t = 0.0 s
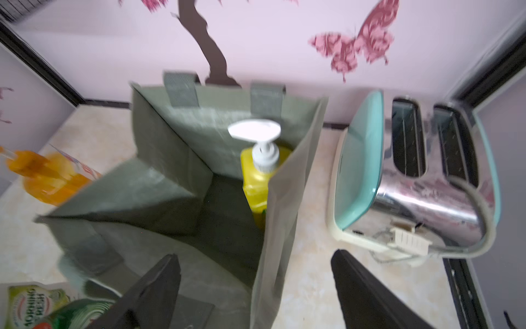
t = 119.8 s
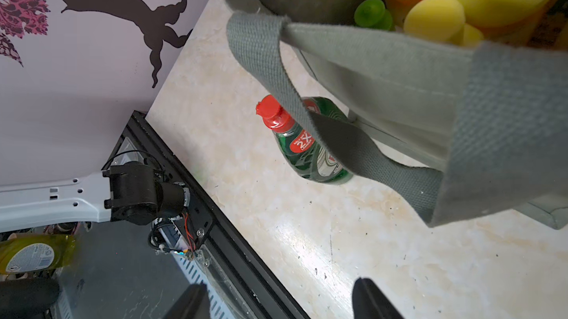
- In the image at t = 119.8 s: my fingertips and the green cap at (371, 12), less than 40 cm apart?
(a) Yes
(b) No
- (a)
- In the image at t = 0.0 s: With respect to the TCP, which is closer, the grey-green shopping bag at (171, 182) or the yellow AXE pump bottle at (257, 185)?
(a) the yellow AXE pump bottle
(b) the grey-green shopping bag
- (a)
